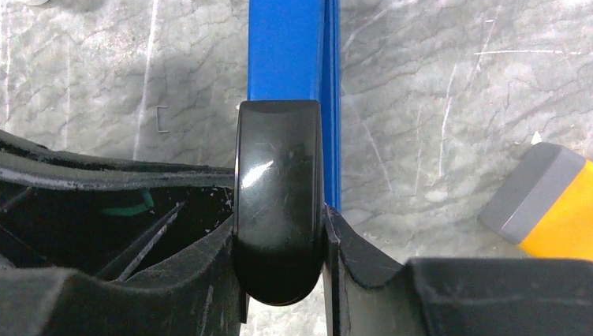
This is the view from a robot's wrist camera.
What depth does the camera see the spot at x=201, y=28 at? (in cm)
16.0 cm.
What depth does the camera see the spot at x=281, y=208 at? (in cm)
10.1 cm.
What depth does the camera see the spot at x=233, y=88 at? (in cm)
16.3 cm.
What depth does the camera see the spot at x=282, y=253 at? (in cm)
10.2 cm.
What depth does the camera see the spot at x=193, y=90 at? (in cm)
16.5 cm.
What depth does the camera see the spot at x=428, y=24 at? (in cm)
14.6 cm.
